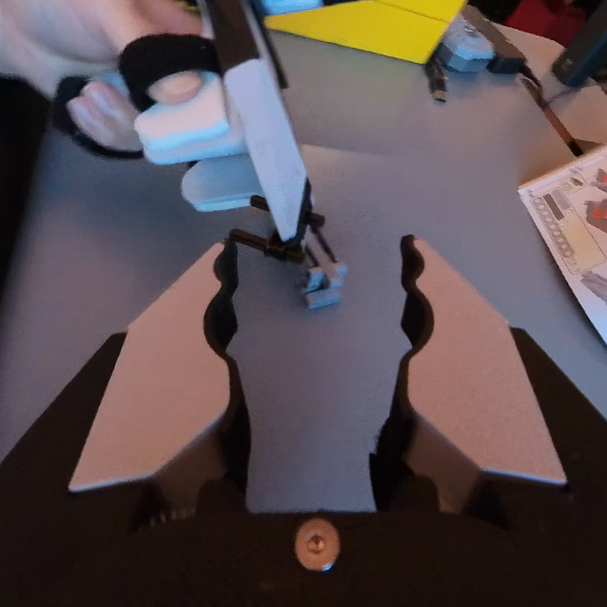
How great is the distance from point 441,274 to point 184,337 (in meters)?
0.07

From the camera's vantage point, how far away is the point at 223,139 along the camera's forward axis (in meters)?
0.14

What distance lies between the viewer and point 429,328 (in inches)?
3.59

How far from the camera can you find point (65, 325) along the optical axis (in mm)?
190

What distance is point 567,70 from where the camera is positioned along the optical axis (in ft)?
1.63

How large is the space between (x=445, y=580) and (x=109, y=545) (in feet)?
0.15

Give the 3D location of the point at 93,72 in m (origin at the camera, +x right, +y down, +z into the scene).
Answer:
(-0.100, -0.111, 0.183)

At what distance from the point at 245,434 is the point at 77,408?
115 mm

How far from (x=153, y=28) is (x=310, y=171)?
5.96 inches

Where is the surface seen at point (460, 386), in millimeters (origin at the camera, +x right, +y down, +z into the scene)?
(31, 16, 77)

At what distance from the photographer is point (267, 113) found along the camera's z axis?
0.433ft

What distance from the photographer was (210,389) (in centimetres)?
7.9

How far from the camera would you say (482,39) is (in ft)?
1.34

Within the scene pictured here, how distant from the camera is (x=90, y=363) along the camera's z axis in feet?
0.28

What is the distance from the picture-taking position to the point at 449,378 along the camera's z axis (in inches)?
3.08

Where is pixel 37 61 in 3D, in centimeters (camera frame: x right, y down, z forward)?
(-12.2, -11.3, 17.7)
